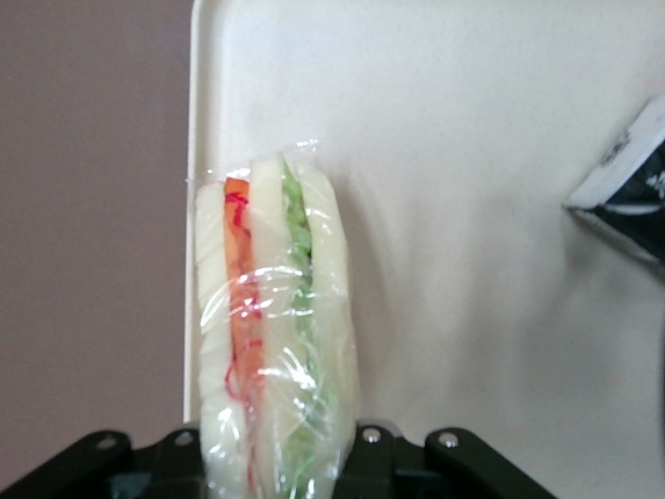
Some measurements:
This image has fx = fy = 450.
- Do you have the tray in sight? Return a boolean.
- True
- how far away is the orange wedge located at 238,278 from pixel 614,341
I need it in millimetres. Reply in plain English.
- I can't answer that: there isn't an orange wedge in the photo.
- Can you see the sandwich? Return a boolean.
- True
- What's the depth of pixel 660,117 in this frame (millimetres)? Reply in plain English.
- About 162 mm.
